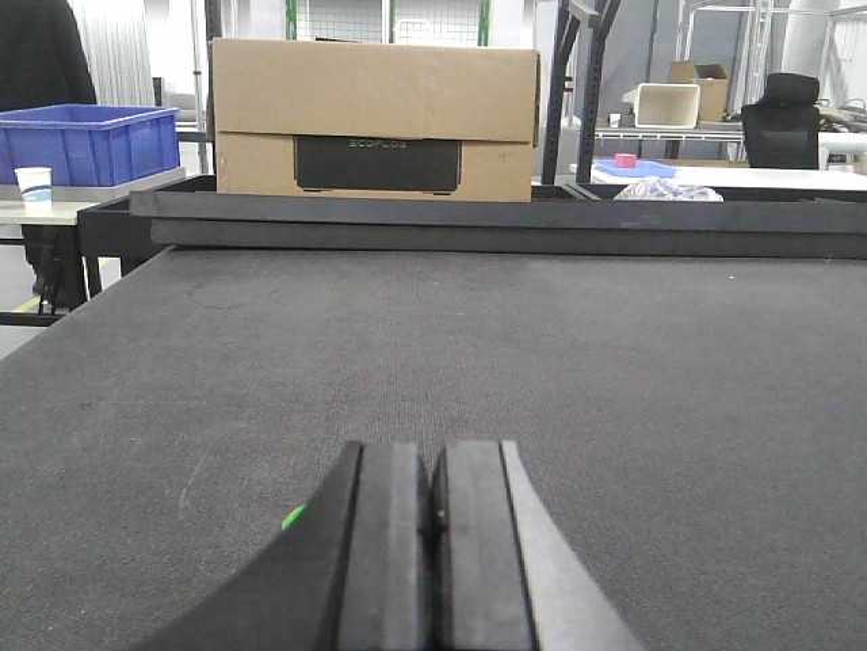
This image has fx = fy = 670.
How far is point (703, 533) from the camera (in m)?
0.377
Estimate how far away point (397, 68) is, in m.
0.933
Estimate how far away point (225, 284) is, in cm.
80.9
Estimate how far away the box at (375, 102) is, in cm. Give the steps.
Physical span: about 21.1 cm
Edges: (372, 197), (377, 44)
Apparent span = sqrt((377 - 372)^2 + (197 - 44)^2) = 153 px
Distance from the camera = focal length * physical span / apparent span = 670 * 21.1 / 153 = 92.4 cm
